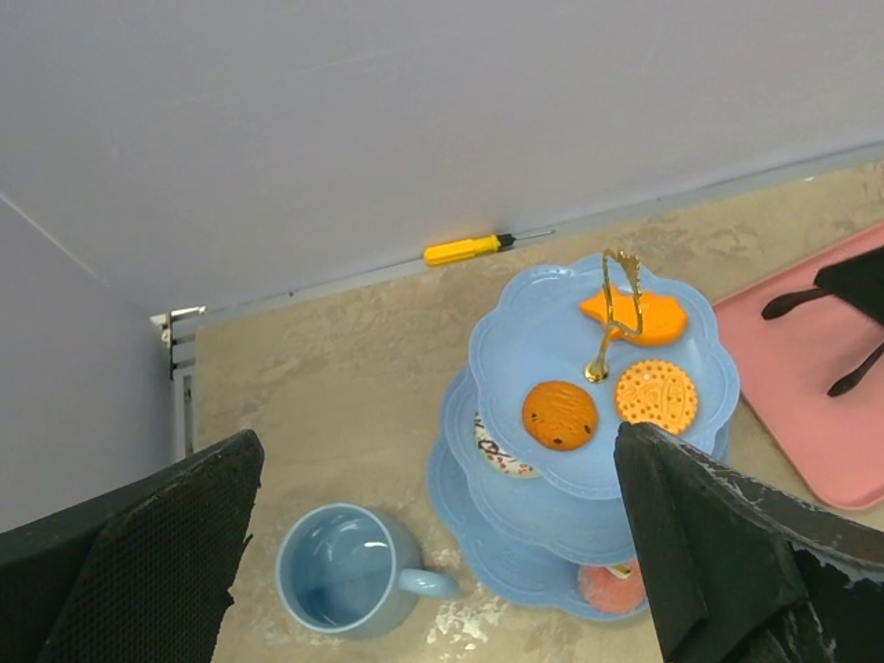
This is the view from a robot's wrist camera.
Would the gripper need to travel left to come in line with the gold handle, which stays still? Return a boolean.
false

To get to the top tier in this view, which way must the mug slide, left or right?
right

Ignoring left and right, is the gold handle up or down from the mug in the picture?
up

